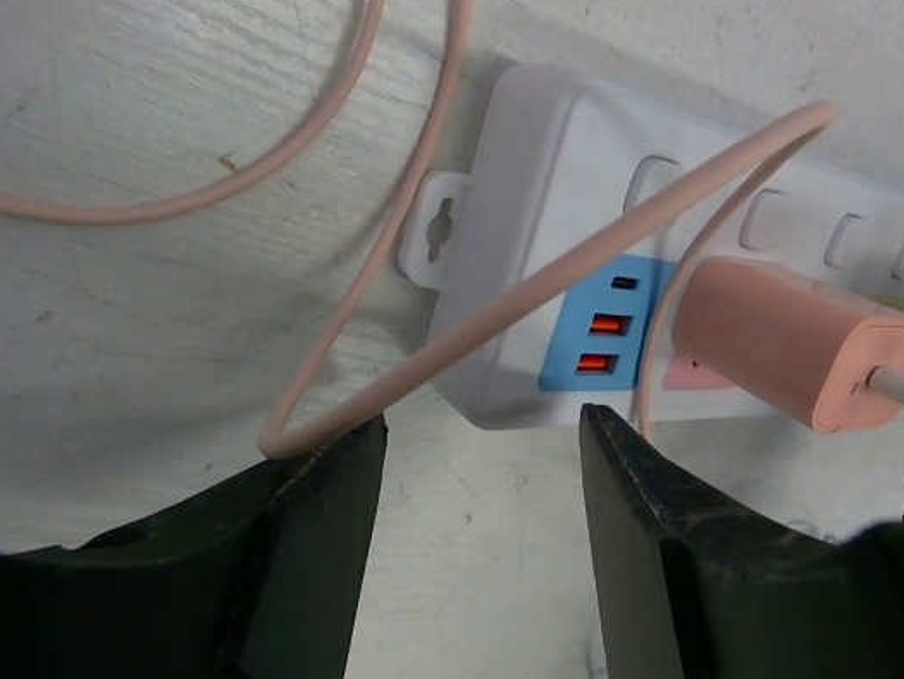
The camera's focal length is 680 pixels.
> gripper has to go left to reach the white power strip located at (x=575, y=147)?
no
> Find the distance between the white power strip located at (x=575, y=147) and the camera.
about 13.1 centimeters
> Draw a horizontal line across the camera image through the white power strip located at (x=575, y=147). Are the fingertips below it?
yes
